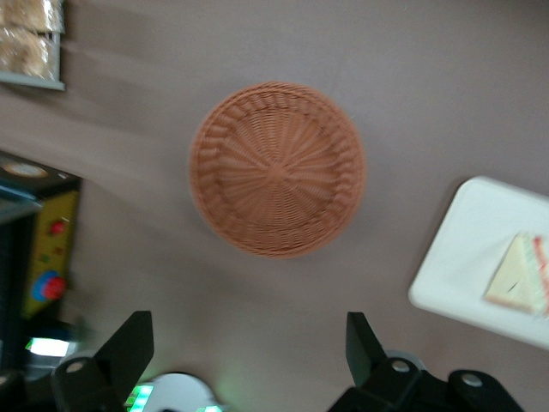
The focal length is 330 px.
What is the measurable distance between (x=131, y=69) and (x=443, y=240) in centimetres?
64.2

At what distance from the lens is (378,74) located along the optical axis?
55.7 centimetres

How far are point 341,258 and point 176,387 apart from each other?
438 mm

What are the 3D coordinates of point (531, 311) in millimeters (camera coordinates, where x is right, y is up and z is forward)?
(496, -196, 645)

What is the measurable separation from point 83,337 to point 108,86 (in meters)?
0.533

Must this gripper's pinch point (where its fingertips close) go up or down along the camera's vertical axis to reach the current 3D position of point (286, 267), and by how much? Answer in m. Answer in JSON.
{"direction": "down", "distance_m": 0.060}

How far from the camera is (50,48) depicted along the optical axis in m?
0.542

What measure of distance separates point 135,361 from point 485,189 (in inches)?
25.07

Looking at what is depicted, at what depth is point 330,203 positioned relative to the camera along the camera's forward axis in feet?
1.946

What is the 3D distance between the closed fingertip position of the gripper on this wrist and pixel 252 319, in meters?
0.556

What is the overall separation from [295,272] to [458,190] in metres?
0.337

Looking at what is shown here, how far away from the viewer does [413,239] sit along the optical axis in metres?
0.627

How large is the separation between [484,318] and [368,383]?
698 millimetres

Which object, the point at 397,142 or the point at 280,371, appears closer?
the point at 397,142

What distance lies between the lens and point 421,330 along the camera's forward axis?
674 millimetres

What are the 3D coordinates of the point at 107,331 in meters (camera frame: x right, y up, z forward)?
(-0.367, -0.263, 0.717)

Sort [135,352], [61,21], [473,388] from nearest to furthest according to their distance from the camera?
[473,388], [135,352], [61,21]

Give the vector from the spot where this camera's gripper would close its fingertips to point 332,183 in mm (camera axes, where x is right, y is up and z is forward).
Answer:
(111, 101, 427)

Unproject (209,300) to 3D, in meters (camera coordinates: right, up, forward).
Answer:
(-0.138, -0.186, 0.685)

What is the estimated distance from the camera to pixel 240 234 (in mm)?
603

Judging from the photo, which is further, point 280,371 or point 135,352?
point 280,371

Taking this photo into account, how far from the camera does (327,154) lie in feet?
1.899

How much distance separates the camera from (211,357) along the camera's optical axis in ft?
2.360

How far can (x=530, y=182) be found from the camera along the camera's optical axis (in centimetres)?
58.6

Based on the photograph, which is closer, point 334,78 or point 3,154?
point 334,78

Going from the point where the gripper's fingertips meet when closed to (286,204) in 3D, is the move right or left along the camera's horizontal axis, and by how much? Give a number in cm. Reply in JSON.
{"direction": "right", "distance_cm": 2.9}

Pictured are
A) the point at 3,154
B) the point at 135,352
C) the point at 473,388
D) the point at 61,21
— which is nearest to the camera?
the point at 473,388
